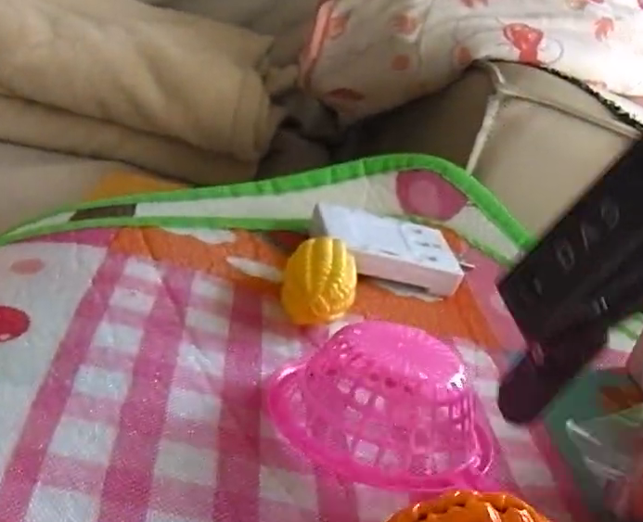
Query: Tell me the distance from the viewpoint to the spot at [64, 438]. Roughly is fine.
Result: 18 centimeters.
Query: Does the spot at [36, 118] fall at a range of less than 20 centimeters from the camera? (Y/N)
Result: N.
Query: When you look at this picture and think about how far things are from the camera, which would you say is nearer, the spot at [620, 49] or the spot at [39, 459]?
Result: The spot at [39, 459].
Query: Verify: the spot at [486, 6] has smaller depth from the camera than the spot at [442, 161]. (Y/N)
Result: N.
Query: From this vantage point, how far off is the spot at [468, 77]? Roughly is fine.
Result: 47 centimeters.
